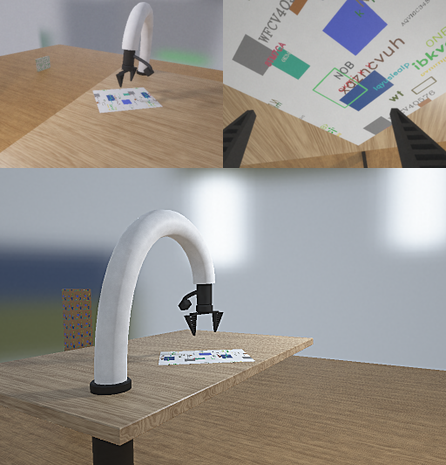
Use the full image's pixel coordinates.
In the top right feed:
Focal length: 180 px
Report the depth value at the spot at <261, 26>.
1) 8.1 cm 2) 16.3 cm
2
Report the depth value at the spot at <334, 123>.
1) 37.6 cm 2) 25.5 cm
2
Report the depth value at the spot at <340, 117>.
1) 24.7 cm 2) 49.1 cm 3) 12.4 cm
1
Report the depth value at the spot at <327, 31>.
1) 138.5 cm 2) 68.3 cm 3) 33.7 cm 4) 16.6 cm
4
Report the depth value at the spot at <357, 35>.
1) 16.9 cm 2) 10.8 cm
1
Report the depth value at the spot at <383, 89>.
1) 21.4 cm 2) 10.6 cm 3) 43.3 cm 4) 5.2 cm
1
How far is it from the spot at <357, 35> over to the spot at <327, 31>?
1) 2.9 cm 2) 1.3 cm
1
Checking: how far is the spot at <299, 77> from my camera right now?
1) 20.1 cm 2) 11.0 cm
1
